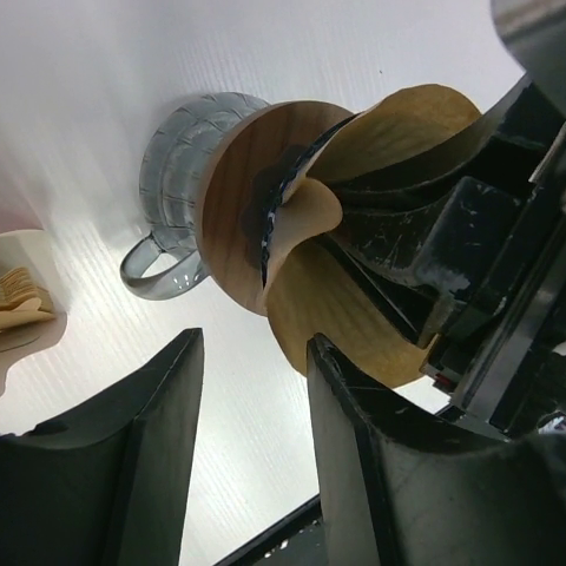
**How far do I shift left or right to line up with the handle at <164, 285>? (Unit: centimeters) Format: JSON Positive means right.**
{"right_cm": -4.3}

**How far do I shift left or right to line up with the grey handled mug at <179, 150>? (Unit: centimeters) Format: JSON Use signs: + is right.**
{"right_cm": -3.9}

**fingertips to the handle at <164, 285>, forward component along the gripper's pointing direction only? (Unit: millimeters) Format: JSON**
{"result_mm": 60}

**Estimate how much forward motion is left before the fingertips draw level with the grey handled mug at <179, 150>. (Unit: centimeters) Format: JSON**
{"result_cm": 12.9}

